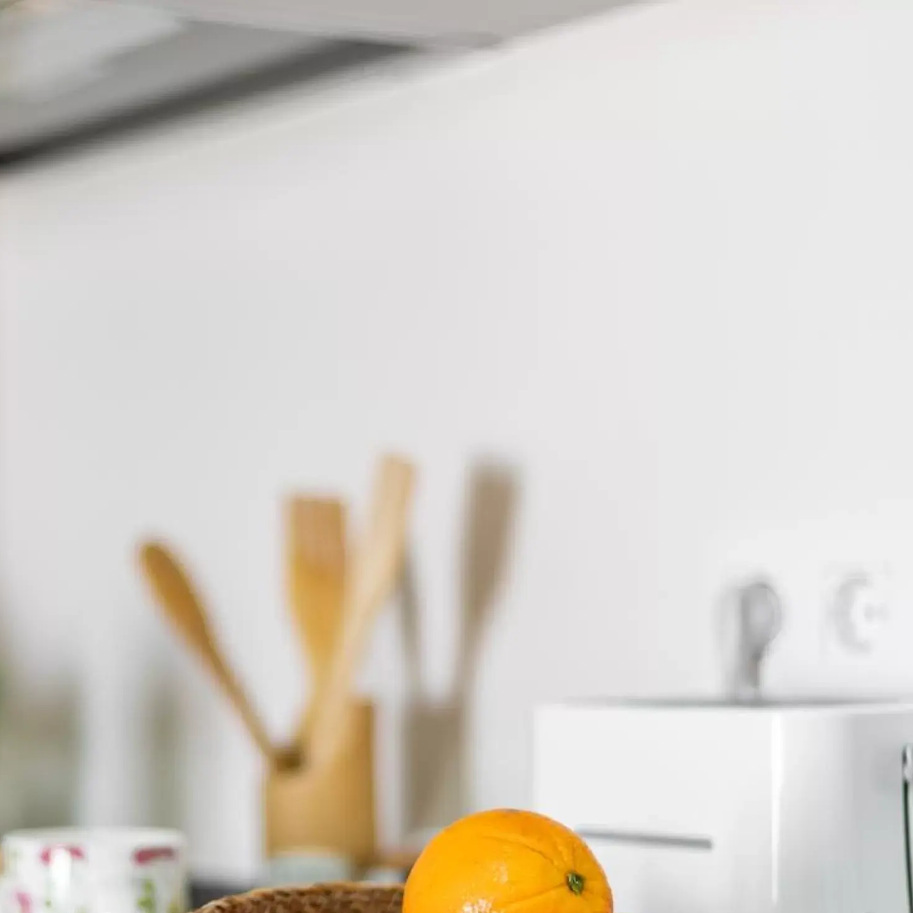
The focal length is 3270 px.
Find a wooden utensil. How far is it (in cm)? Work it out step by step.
Location: (364, 595)
Edges: (307, 763), (405, 460)
Size in the image = √((405 - 307)² + (763 - 460)²) = 318 px
True size ≈ 18.8 cm
Distance = focal length × true size / size in the image = 3270 × 18.8 / 318 = 193.3 cm
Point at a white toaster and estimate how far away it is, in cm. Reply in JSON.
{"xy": [806, 858], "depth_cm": 144.4}
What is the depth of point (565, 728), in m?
1.536
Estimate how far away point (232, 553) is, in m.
2.150
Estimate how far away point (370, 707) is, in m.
1.953
